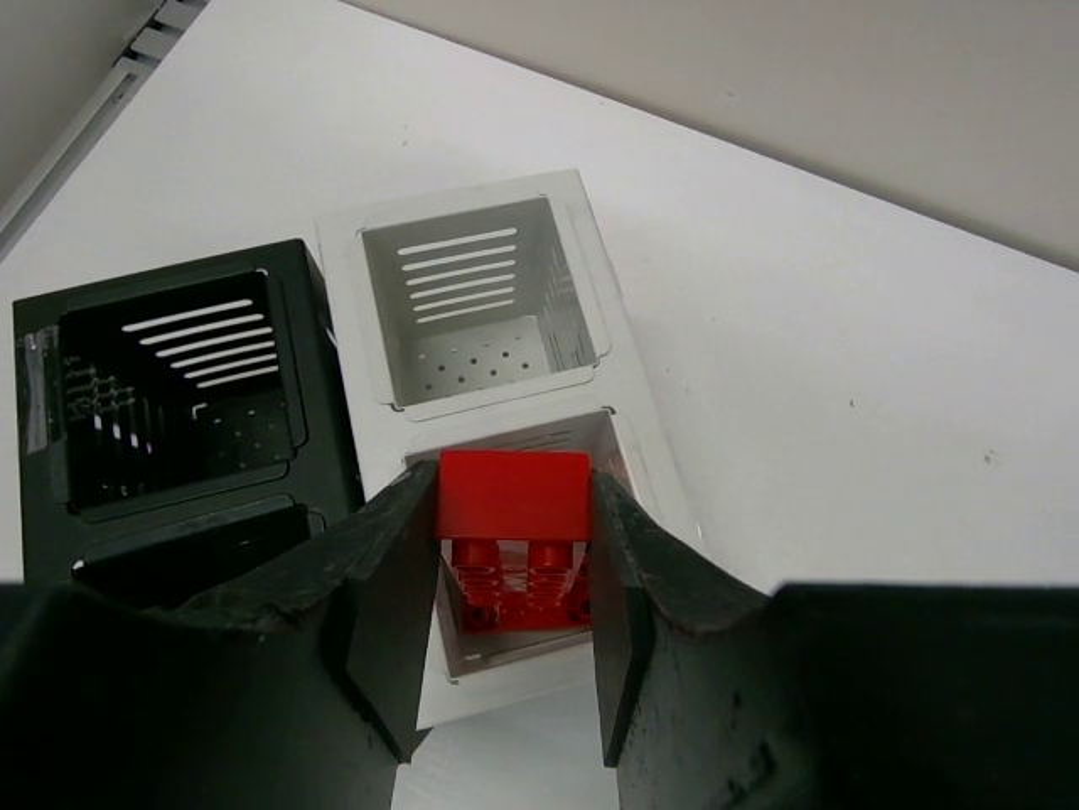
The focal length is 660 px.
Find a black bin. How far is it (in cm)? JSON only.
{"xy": [324, 388], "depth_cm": 23.4}
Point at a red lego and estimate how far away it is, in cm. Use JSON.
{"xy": [513, 490], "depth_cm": 13.9}
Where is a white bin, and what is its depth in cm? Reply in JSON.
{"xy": [565, 194], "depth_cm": 26.5}
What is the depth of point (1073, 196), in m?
0.364
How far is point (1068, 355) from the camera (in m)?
0.397
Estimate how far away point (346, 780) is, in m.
0.080
